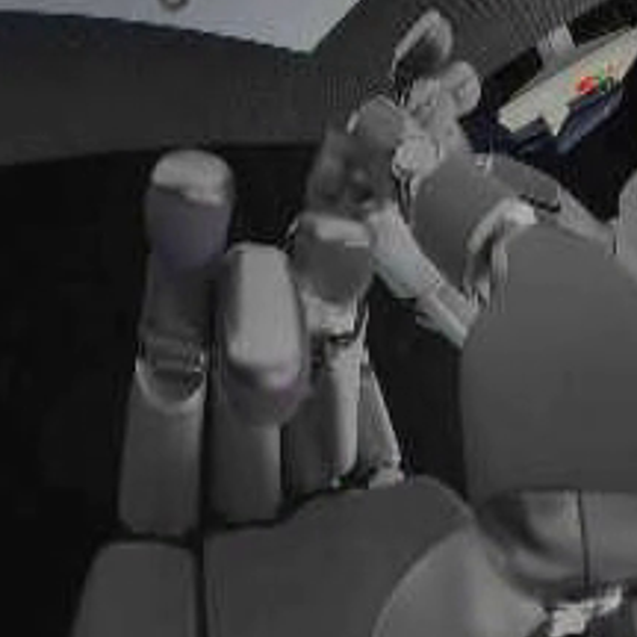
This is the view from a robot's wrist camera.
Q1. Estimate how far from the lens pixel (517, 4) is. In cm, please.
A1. About 36.3 centimetres

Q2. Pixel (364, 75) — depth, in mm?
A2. About 415 millimetres

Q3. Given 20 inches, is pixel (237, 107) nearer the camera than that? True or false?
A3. True

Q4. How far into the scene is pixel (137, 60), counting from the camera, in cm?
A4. About 24.1 centimetres

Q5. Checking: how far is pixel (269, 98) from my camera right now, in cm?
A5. About 38.2 centimetres

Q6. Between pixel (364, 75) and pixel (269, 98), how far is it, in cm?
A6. About 11.6 centimetres

